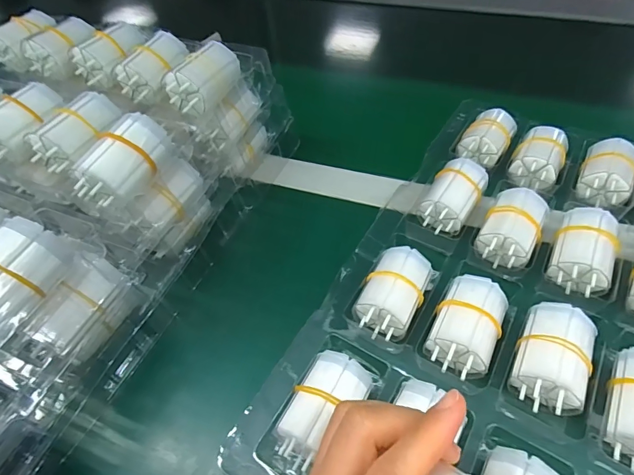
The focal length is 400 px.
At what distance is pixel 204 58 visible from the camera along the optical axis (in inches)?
12.06

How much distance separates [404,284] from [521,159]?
173 millimetres

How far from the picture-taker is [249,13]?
3.895ft

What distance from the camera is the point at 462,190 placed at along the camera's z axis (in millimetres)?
316

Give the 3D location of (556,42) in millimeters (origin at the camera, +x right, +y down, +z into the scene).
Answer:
(999, -813, 1660)

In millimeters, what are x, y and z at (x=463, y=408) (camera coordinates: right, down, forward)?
(56, 66, 154)

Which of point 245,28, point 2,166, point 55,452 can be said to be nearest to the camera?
point 55,452

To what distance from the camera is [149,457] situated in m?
0.244

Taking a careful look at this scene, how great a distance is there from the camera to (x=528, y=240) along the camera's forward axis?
0.290 metres

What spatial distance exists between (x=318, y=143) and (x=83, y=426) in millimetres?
1385

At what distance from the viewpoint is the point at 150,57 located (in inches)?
12.50

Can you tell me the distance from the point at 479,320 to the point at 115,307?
233 mm

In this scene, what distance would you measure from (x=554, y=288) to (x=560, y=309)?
4.5 cm

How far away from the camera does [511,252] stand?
0.288 meters

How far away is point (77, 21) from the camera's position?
371 millimetres

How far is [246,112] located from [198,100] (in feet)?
0.153

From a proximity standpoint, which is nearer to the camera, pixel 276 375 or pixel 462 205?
pixel 276 375

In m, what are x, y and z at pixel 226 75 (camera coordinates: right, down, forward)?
(-0.072, -0.130, 0.319)

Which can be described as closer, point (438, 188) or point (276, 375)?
point (276, 375)

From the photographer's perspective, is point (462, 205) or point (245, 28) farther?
point (245, 28)

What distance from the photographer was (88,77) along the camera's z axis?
0.341 metres

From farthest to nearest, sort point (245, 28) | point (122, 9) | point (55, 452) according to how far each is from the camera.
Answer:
point (122, 9)
point (245, 28)
point (55, 452)

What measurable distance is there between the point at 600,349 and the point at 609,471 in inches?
2.60
